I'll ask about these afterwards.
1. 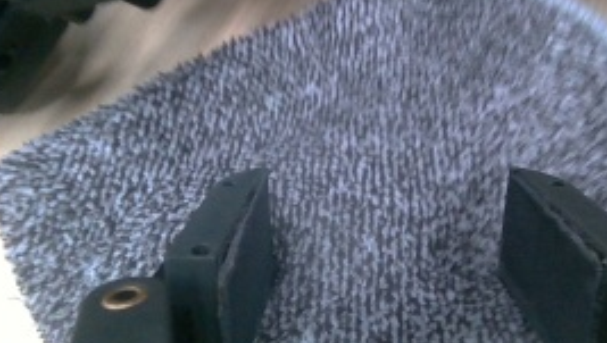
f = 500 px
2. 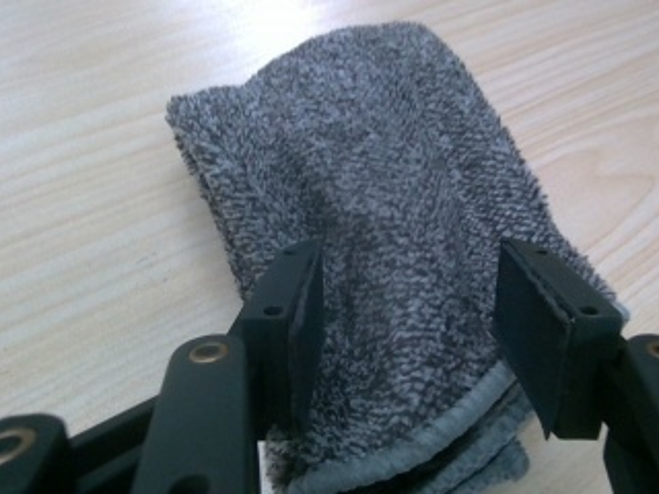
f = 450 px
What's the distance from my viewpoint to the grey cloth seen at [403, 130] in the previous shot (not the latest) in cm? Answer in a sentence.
The distance between the camera and the grey cloth seen at [403, 130] in the previous shot (not the latest) comes out to 12.6 cm.

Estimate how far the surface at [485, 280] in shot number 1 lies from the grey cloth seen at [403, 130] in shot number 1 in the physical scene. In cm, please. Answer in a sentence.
The grey cloth seen at [403, 130] in shot number 1 and the surface at [485, 280] in shot number 1 are 4.3 cm apart.

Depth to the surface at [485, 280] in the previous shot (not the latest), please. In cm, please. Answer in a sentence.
The z-distance from the camera to the surface at [485, 280] in the previous shot (not the latest) is 10.1 cm.

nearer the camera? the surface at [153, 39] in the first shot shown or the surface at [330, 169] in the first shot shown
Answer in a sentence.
Looking at the surface at [153, 39] in the first shot shown and the surface at [330, 169] in the first shot shown, the camera sits closer to the surface at [330, 169] in the first shot shown.

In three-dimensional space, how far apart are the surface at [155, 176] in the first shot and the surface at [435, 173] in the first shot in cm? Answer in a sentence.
As the crow flies, the surface at [155, 176] in the first shot to the surface at [435, 173] in the first shot is 6.6 cm.

